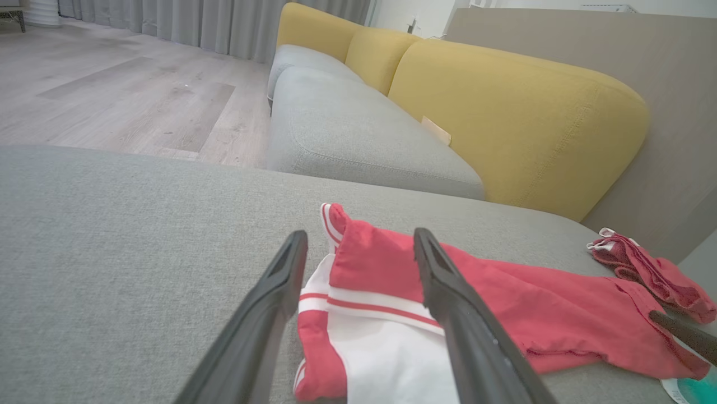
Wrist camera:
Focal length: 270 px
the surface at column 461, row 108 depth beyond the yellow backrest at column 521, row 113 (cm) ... 23
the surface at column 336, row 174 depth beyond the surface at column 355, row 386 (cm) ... 44
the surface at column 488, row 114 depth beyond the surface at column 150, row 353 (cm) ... 69
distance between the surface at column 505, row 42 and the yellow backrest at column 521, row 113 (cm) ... 71
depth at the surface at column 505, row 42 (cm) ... 120
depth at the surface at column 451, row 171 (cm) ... 71
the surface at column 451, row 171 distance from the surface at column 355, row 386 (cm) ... 65
